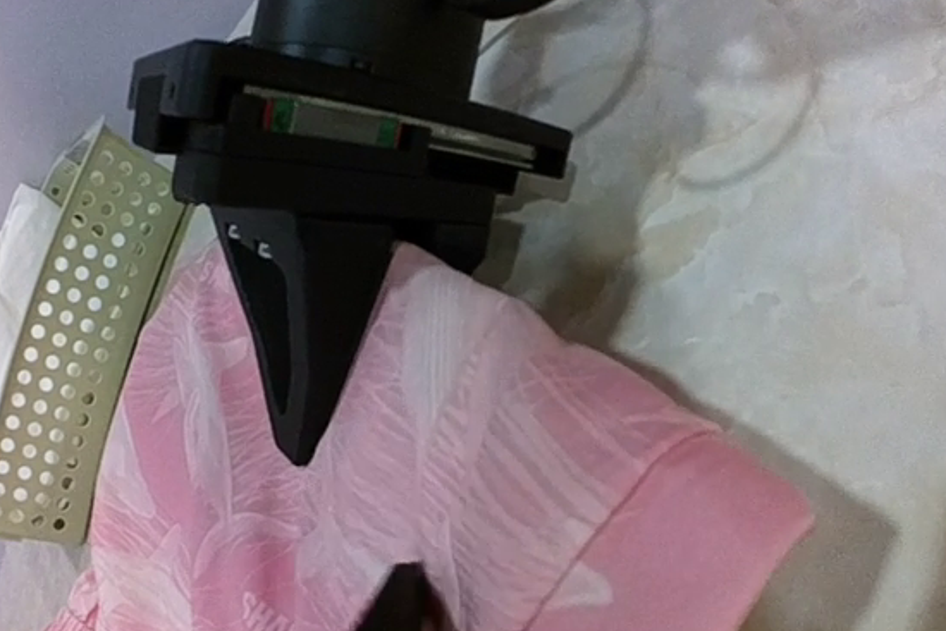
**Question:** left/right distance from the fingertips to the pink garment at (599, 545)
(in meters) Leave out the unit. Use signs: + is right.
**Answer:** +0.016

